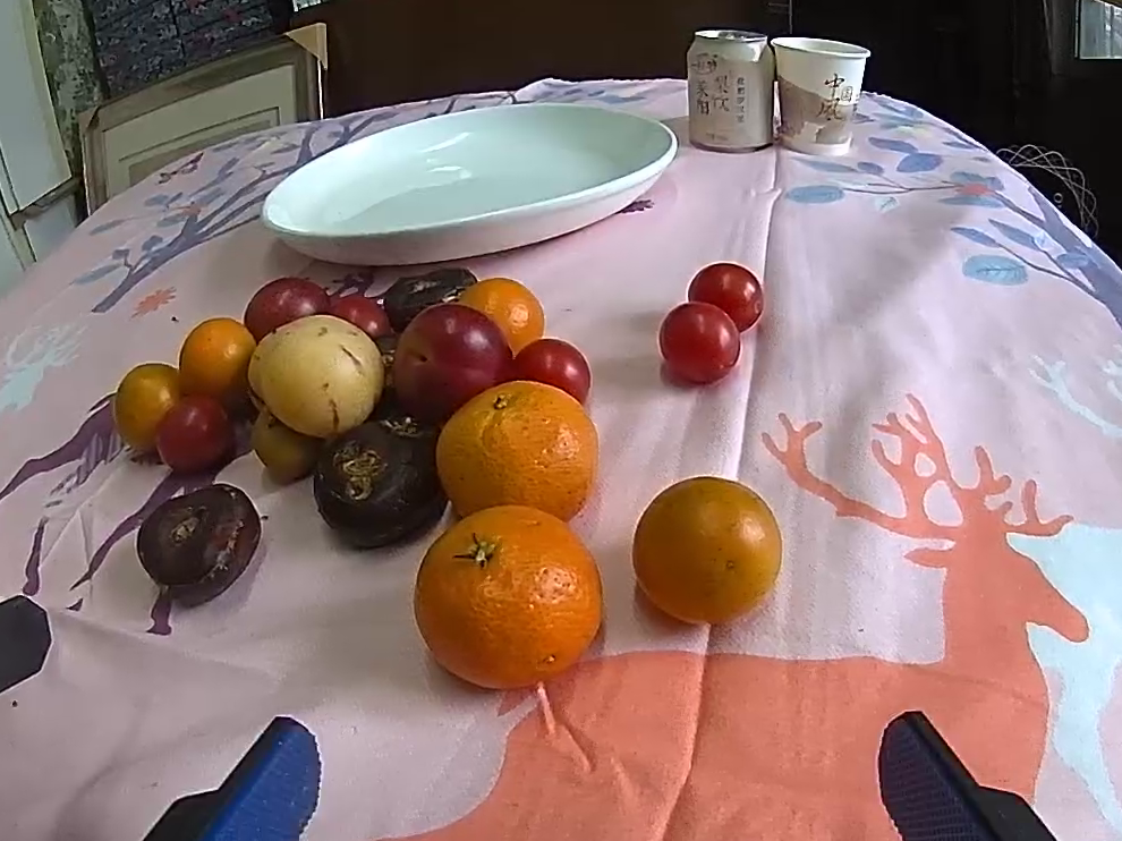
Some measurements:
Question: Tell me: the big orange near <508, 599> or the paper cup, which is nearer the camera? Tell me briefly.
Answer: The closer one is the big orange.

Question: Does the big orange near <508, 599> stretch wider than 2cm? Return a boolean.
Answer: true

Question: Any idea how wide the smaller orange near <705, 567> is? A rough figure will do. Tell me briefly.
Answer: Close to 4cm.

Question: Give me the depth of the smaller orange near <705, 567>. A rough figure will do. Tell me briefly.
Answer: I'd say 16cm.

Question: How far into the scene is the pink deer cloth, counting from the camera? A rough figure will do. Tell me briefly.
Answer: Roughly 27cm.

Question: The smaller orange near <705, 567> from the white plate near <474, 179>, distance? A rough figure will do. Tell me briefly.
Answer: Best guess: 38cm.

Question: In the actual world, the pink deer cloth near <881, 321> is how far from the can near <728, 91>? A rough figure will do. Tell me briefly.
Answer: I'd say 27cm.

